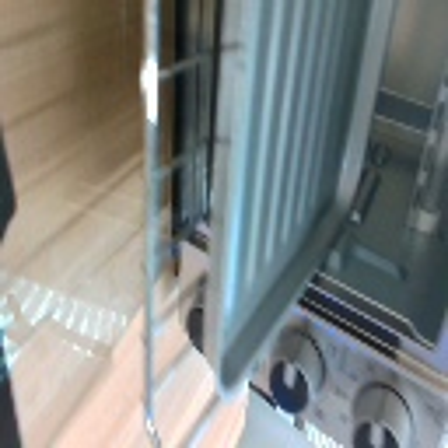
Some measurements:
Estimate how far from the lens the oven knob @ (295, 376) is. 11.2 in
For the oven knob @ (295, 376), is its width over 0.6 in? Yes or no? yes
